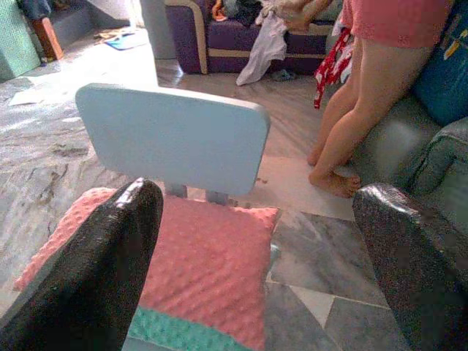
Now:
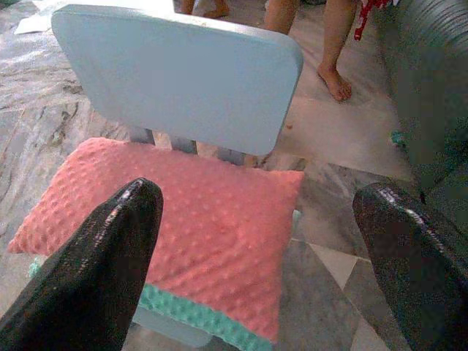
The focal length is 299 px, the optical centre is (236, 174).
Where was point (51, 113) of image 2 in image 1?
[40, 174]
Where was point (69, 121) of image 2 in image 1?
[58, 181]
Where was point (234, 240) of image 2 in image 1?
[223, 263]
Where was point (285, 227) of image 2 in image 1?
[264, 251]
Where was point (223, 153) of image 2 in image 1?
[210, 196]
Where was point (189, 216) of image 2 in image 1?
[185, 245]
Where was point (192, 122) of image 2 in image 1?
[185, 170]
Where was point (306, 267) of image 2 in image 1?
[287, 308]
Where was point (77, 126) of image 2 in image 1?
[65, 185]
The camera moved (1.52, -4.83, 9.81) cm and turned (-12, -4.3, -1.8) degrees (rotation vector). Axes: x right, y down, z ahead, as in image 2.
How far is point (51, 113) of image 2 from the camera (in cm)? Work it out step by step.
Same point in image 1: (40, 174)
Lens distortion: small
With the camera's turn undone = (40, 174) rotated by (12, 4.3, 1.8) degrees = (68, 106)
Shift in x = 68 - 51 = 17 px
Pixels from centre = 68 - 236 = -168 px
Depth = (focal length * move right - pixels from centre * move ahead) / shift = (299 * 1.52 - (-168) * 9.81) / 17 = (454.48 - (-1648.08)) / 17 = 2102.56 / 17 = 123.7 cm
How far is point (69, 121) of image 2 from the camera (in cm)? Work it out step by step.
Same point in image 1: (58, 181)
Lens distortion: small
With the camera's turn undone = (58, 181) rotated by (12, 4.3, 1.8) degrees = (85, 114)
Shift in x = 85 - 69 = 16 px
Pixels from centre = 85 - 236 = -151 px
Depth = (focal length * move right - pixels from centre * move ahead) / shift = (299 * 1.52 - (-151) * 9.81) / 16 = (454.48 - (-1481.31)) / 16 = 1935.79 / 16 = 121.0 cm
